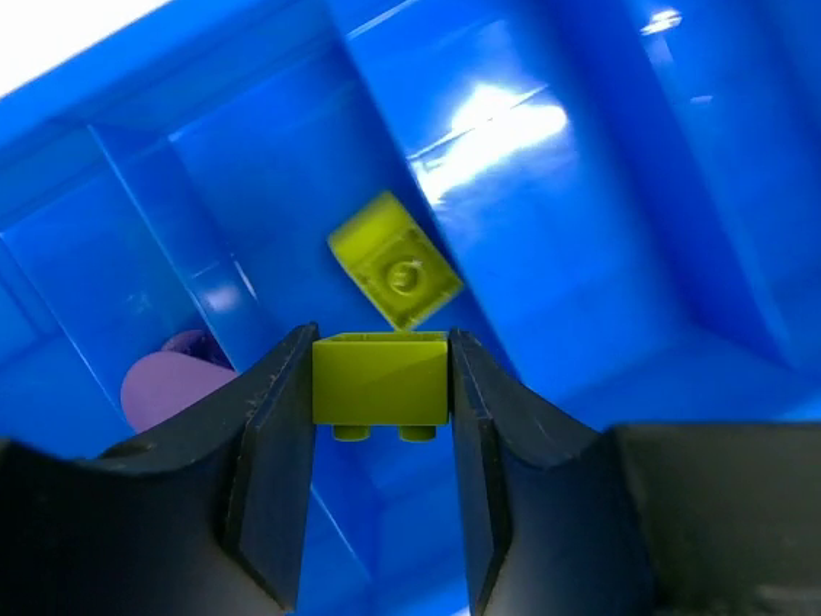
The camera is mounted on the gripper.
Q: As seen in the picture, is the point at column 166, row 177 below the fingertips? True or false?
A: False
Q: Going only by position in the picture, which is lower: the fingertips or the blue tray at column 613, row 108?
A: The fingertips
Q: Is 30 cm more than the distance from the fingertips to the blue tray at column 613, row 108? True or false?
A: True
